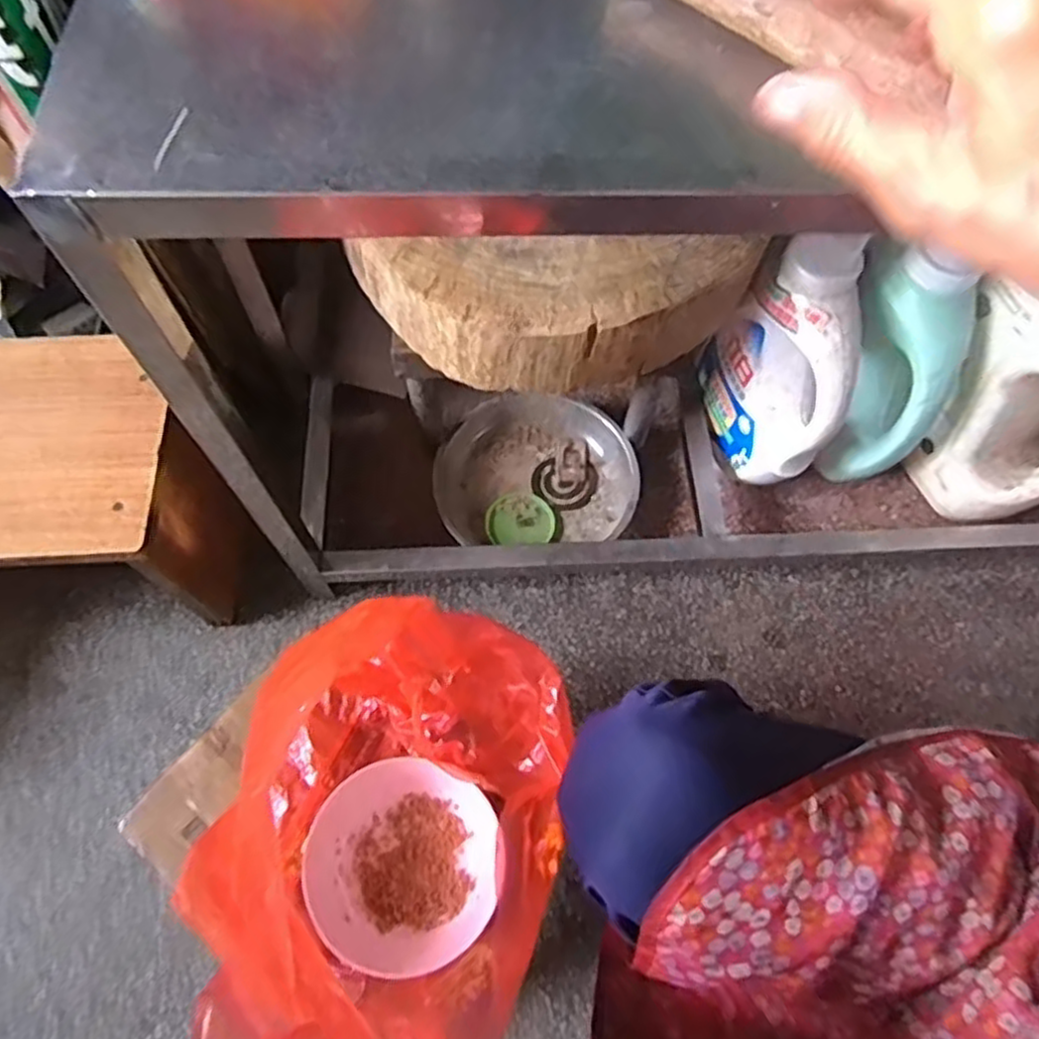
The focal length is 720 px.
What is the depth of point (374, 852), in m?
0.41
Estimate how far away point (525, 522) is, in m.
0.76
